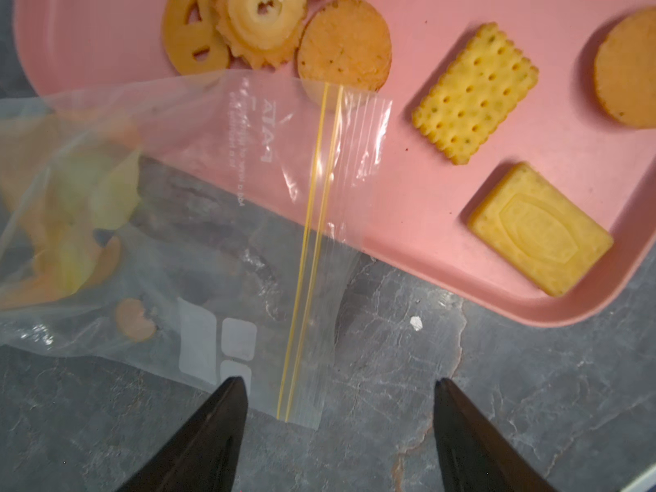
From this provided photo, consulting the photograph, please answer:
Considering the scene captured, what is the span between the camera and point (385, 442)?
17.1cm

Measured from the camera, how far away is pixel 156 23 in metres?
0.133

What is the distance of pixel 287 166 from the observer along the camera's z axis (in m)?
0.139

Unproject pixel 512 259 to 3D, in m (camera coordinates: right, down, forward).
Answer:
(0.087, 0.006, 0.127)

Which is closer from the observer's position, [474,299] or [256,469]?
[474,299]

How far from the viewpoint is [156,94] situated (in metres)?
0.139

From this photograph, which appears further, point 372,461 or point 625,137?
point 372,461

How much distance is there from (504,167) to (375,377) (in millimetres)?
125

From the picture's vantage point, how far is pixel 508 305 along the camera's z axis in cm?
13.4

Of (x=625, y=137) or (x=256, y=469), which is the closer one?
(x=625, y=137)

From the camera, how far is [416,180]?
13.2 cm

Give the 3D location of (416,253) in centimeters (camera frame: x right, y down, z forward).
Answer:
(4.6, 0.4, 13.9)

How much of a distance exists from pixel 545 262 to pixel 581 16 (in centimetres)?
9.9

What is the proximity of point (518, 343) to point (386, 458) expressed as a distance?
10.4 centimetres

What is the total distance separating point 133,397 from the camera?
0.626 ft

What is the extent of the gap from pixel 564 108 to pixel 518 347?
4.43 inches

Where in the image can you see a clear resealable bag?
(203, 255)

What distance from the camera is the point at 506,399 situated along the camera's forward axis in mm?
154
